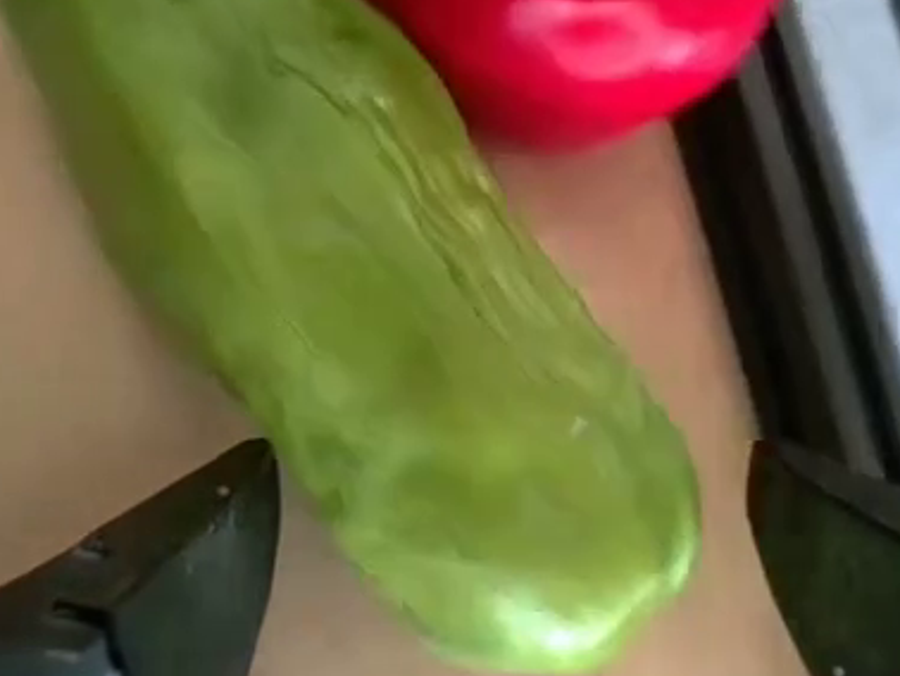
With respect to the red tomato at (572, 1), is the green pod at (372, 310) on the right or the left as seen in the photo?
left
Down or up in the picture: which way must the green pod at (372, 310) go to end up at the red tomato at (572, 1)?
up
